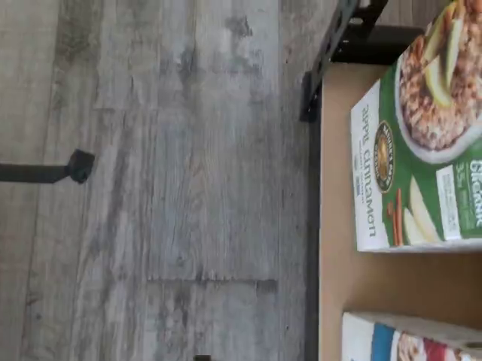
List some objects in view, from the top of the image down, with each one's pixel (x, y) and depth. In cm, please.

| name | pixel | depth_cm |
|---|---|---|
| black metal shelf frame | [352, 35] | 37.6 |
| black metal rod | [384, 45] | 37.9 |
| green oatmeal box | [416, 132] | 26.8 |
| black metal rod | [79, 168] | 47.7 |
| white cereal box | [366, 337] | 31.3 |

